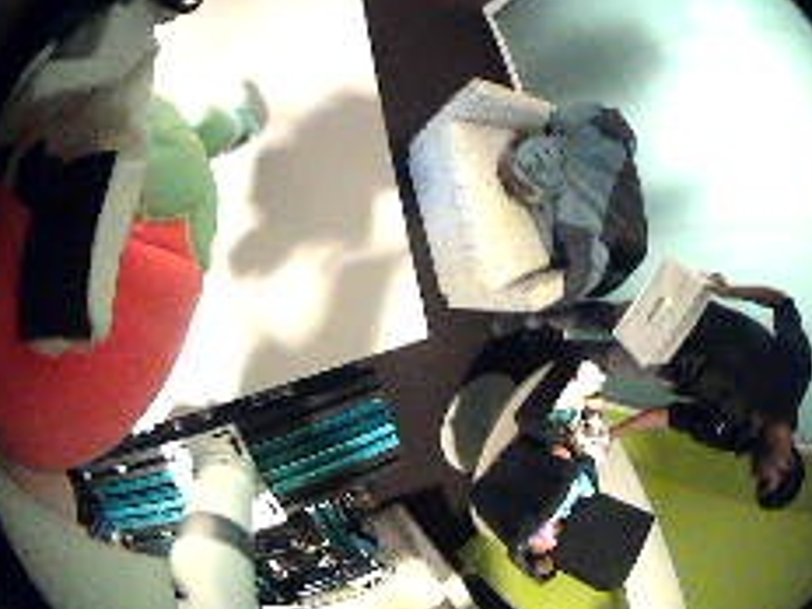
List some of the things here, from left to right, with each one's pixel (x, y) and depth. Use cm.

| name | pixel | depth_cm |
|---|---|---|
| white armchair | [488, 250] | 89.1 |
| black cushion | [526, 481] | 72.1 |
| black cushion | [533, 414] | 88.1 |
| blue denim jacket | [575, 166] | 92.2 |

